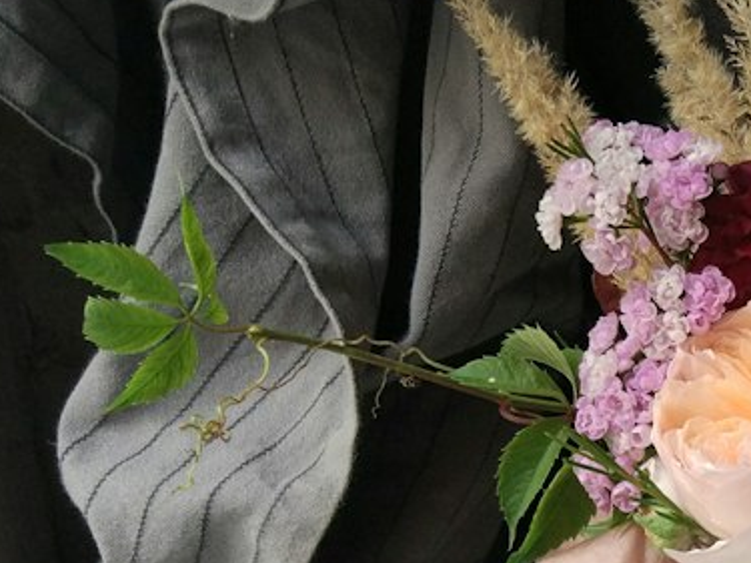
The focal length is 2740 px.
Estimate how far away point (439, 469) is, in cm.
75.2
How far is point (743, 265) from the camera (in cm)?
60.6
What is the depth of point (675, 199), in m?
0.607
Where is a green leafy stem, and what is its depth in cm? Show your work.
Pixel: (497, 381)
Opposite edges: (49, 253), (705, 535)
Span in pixels = sqrt((705 - 49)**2 + (535 - 253)**2) = 714 px
Actual span ~ 16.6 cm
Distance from the camera = focal length * actual span / span in pixels = 2740 * 16.6 / 714 = 63.7 cm
